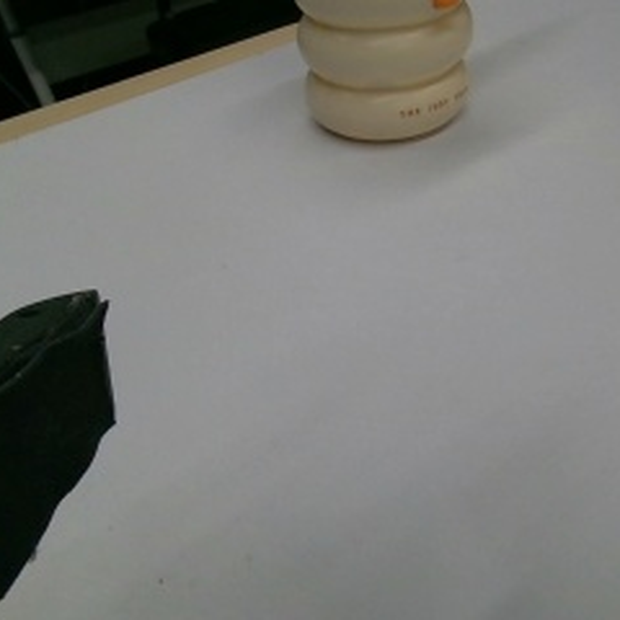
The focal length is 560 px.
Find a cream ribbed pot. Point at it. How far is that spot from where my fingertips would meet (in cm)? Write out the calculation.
Where the fingertips would meet: at (396, 320), depth ≈ 11.2 cm
Cream ribbed pot: at (381, 45), depth ≈ 29.5 cm
Forward = object depth - fingertip depth = 29.5 - 11.2 = 18.3 cm
Right of the fingertips ≈ 0.8 cm
Down from the fingertips ≈ -14.2 cm
Distance = sqrt(forward^2 + right^2 + down^2) = sqrt(18.3^2 + 0.8^2 + (-14.2)^2) = 23.2 cm
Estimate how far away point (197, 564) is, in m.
0.167
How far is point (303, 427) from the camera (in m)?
0.198
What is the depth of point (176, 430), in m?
0.202
